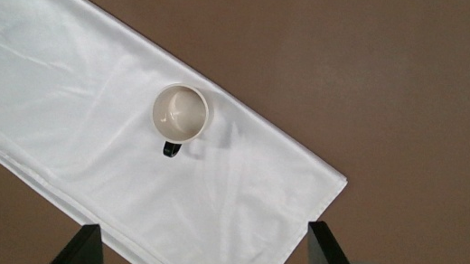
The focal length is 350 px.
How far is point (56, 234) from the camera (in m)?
0.662
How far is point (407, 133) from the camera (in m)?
0.590
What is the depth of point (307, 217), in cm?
60.7
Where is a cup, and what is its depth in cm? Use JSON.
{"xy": [179, 108], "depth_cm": 63.5}
